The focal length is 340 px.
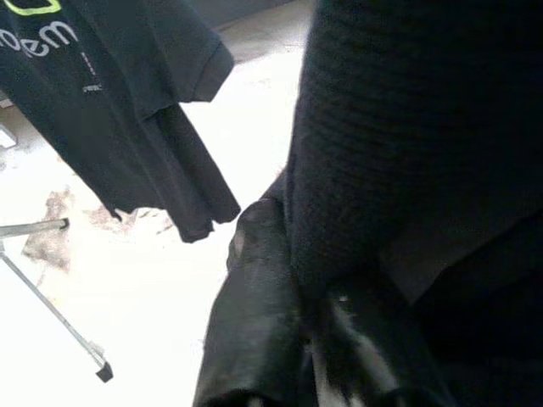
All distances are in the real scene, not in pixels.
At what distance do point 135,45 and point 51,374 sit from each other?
719mm

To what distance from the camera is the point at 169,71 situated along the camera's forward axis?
14.23 inches

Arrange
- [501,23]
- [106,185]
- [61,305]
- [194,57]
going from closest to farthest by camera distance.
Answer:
[501,23] < [194,57] < [106,185] < [61,305]

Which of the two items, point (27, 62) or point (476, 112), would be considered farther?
point (27, 62)

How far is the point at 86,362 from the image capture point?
704 mm

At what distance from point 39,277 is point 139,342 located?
0.329 metres

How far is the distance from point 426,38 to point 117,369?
83.2 centimetres

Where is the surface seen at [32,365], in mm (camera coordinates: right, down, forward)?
(-518, 347, 726)

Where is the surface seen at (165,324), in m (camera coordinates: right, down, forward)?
(-0.239, 0.268, 0.755)

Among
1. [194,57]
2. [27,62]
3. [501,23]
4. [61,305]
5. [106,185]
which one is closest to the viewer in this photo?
[501,23]

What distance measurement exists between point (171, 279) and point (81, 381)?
0.272 meters

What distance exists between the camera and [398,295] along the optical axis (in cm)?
6.2

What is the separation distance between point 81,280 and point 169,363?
31.3cm

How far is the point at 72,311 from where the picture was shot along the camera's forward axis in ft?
2.572

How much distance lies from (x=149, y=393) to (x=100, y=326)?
0.191 meters

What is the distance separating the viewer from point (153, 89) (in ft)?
1.255

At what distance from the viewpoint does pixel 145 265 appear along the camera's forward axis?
2.744 ft

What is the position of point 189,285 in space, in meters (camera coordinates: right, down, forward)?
(-0.195, 0.191, 0.801)

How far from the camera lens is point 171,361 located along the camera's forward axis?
71.3cm

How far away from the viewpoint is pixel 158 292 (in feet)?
2.616

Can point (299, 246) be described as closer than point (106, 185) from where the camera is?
Yes

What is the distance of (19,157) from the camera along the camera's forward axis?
106.6 centimetres

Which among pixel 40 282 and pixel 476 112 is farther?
pixel 40 282
